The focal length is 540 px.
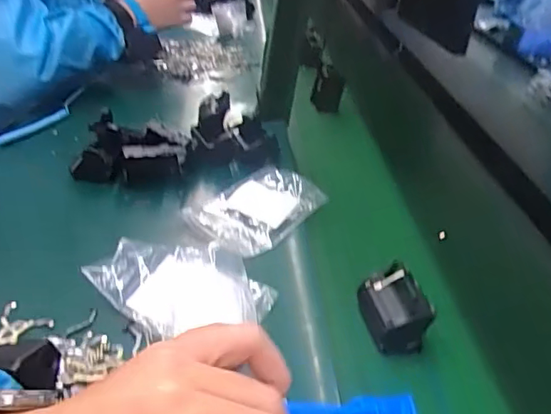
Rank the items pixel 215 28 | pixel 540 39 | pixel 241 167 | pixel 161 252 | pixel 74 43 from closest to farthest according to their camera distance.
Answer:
pixel 161 252 < pixel 241 167 < pixel 74 43 < pixel 215 28 < pixel 540 39

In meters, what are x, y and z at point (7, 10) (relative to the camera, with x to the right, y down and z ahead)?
(-0.359, -0.263, 0.704)

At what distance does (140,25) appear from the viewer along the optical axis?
0.837 m

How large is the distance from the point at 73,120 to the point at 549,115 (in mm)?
849

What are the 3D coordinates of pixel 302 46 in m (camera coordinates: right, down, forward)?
(0.051, -0.304, 1.019)

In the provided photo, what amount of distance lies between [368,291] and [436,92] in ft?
1.949

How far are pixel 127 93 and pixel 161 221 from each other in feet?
1.229

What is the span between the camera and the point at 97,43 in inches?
30.91

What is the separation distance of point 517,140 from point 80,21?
837 mm

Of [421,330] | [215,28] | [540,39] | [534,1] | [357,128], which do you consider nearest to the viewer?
[421,330]

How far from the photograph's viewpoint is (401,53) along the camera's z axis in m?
1.338

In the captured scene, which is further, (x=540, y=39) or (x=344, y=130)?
(x=540, y=39)

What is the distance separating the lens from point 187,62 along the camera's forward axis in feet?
3.162

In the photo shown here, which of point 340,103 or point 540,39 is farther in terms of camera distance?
point 540,39

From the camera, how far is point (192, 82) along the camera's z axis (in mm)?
910

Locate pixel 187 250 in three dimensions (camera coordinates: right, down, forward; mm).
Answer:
(-73, 36, 444)

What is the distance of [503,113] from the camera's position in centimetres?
111.3

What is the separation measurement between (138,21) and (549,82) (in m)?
0.830

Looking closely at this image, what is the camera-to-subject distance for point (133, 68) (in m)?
0.889

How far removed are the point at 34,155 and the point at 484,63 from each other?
116.6cm

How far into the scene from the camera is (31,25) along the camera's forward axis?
2.324ft

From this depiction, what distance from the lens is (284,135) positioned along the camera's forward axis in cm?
77.9

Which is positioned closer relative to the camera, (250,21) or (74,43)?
(74,43)
